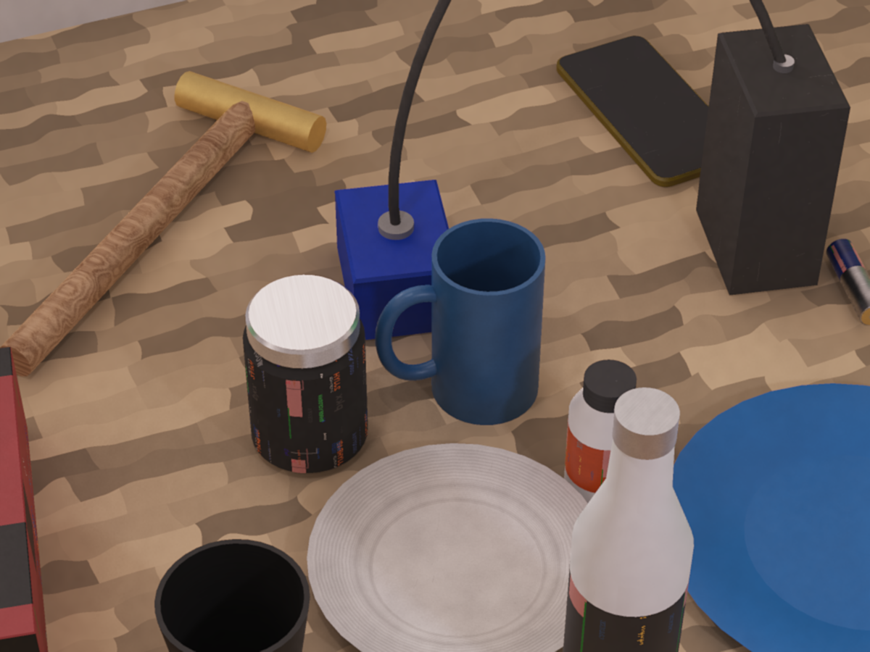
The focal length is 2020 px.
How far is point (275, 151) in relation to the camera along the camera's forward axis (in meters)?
1.43

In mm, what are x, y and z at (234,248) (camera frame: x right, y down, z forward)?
(-134, -52, 1356)

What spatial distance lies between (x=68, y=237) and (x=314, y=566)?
0.34 metres

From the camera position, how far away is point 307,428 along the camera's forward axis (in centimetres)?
117.8

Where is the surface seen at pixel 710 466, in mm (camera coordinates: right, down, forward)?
(163, 84, 1201)

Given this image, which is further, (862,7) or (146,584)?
(862,7)

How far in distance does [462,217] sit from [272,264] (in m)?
0.14

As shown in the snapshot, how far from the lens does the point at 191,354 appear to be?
128.4 centimetres

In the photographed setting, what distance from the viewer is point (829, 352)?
4.222 ft

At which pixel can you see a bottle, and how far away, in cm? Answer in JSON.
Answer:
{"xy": [632, 540], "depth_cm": 96.7}

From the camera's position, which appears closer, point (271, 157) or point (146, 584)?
point (146, 584)

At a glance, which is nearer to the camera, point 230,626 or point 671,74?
point 230,626

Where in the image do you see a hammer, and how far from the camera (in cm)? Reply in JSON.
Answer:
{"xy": [164, 203], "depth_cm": 135.3}

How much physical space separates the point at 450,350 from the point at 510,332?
4.1cm

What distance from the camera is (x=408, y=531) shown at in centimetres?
117.6

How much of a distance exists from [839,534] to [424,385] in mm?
271

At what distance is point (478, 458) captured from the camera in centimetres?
120.4

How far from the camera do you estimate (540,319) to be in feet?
3.97

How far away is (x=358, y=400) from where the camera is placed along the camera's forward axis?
118.8cm
